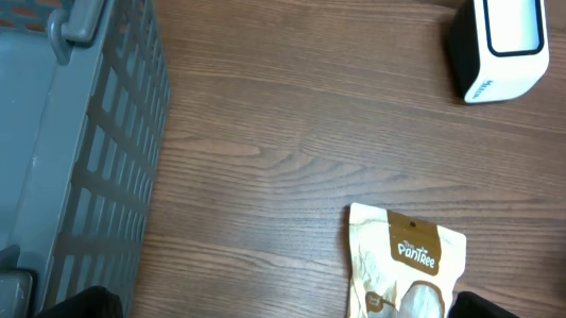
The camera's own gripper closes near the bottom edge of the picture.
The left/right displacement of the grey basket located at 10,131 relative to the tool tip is 30.3 cm to the left.
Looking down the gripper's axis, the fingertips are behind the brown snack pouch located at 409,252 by 23.1 cm.
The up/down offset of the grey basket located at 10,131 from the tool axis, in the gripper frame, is 4.1 cm down.
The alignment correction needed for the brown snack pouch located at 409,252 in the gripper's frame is 13.7 cm to the right and 15.7 cm down.
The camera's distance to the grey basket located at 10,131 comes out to 37.9 cm.
